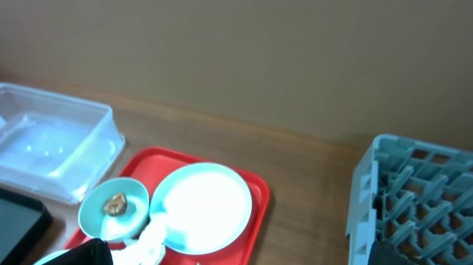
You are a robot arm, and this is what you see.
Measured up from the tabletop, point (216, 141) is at 0 cm.
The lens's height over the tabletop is 47 cm.
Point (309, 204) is 0 cm above the tabletop.
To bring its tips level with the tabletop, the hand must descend 37 cm.
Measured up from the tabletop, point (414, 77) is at 19 cm.
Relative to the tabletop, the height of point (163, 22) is 22 cm.
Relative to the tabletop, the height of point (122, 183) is 4 cm.
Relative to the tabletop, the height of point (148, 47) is 16 cm.
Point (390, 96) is 15 cm above the tabletop.
